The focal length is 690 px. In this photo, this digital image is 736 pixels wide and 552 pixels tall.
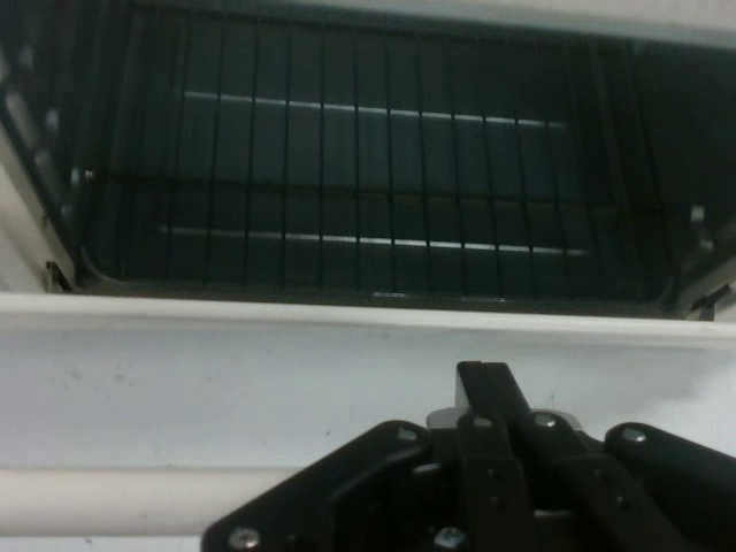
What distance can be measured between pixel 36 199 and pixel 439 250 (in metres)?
0.25

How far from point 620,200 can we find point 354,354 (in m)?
0.22

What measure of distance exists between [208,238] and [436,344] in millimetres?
172

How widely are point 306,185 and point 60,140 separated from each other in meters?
0.16

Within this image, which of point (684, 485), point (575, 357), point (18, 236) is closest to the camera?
point (684, 485)

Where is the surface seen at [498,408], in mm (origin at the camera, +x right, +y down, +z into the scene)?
(27, 28, 145)

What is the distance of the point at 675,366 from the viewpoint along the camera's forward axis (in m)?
0.51

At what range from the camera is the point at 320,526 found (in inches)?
4.09

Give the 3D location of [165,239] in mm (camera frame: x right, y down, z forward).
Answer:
(-129, -23, 443)

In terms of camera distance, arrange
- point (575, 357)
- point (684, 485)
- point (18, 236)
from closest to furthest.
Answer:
point (684, 485), point (18, 236), point (575, 357)

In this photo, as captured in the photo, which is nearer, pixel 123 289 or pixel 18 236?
pixel 18 236

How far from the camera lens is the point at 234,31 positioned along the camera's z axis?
1.709ft

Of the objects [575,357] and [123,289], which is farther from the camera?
[575,357]

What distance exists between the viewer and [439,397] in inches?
18.62

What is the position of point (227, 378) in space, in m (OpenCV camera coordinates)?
(-0.093, 0.068, 0.456)

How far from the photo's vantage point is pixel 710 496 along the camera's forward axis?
12.2 centimetres

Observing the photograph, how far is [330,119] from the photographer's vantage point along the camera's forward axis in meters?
0.51

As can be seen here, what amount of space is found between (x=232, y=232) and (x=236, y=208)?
19mm

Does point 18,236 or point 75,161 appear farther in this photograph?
point 75,161

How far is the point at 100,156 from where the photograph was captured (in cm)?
44.7

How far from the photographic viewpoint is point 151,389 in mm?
446

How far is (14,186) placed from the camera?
30.2 cm

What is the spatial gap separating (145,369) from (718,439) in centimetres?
39.5
